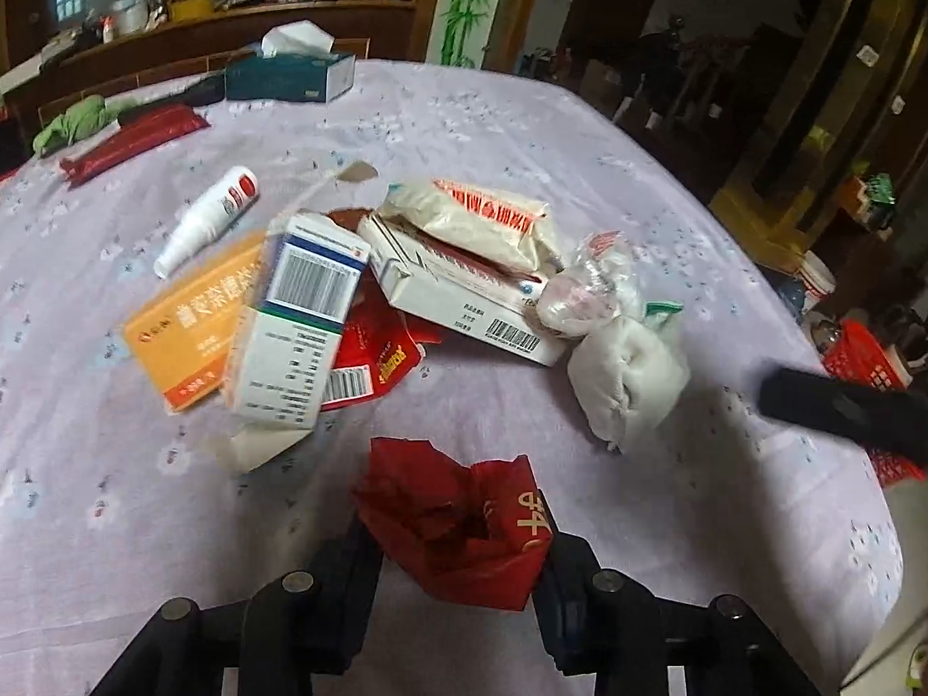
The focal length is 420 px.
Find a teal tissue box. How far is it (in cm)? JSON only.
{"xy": [287, 76], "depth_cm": 35.3}
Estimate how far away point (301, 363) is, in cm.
14.8
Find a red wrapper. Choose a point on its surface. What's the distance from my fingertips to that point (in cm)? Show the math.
Where the fingertips would meet: at (452, 502), depth ≈ 13.1 cm
Red wrapper: at (465, 531), depth ≈ 9.4 cm
Ahead = object depth - fingertip depth = 9.4 - 13.1 = -3.7 cm
Right of the fingertips ≈ 0.3 cm
Down from the fingertips ≈ -0.3 cm
Total distance = sqrt(ahead^2 + right^2 + down^2) = sqrt((-3.7)^2 + 0.3^2 + (-0.3)^2) = 3.7 cm
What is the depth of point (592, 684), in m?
0.134
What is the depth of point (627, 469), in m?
0.197
